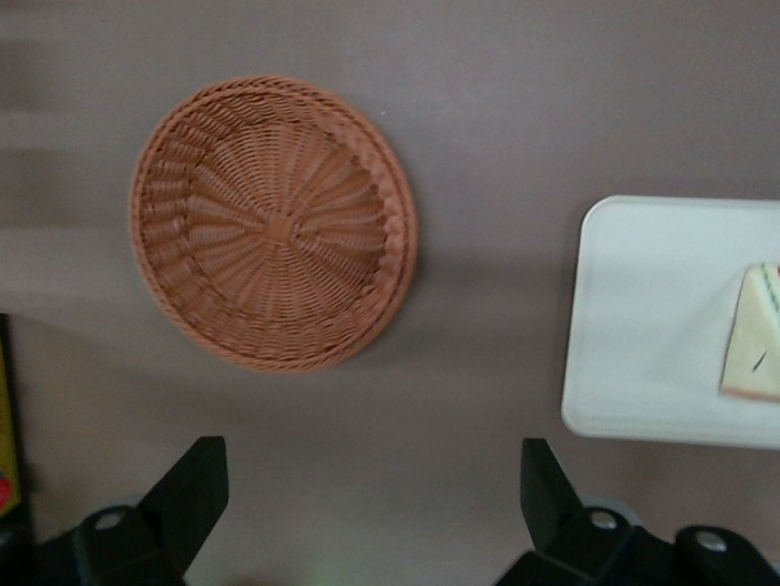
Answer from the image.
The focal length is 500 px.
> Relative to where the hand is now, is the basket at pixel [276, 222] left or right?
Left for the basket at pixel [276, 222].
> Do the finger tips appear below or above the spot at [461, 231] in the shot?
In the shot, the finger tips are below the spot at [461, 231].
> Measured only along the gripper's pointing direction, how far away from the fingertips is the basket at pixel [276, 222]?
384 mm or so.
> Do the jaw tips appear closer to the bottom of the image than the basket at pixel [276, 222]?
Yes.
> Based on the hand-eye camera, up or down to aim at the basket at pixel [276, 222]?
Move up in the image.
